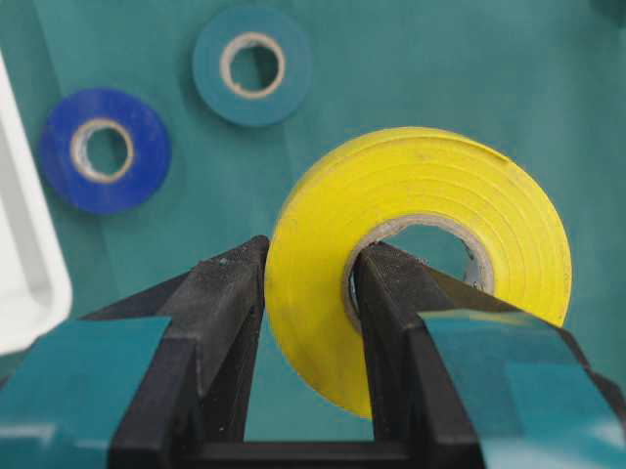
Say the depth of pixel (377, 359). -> 5 in.
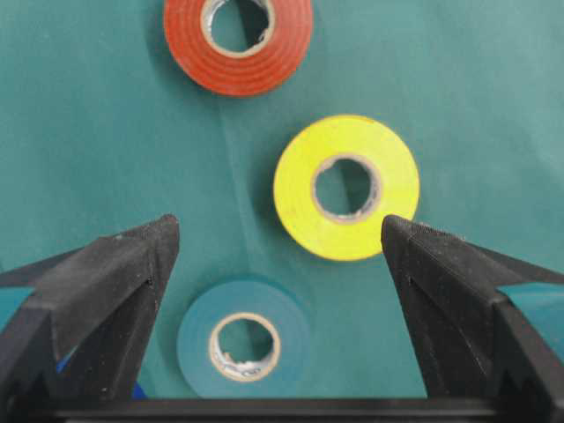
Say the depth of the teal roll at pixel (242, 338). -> 12 in.
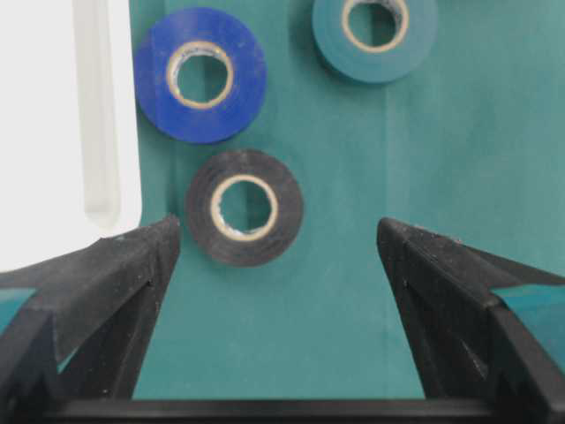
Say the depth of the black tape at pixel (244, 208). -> 13 in.
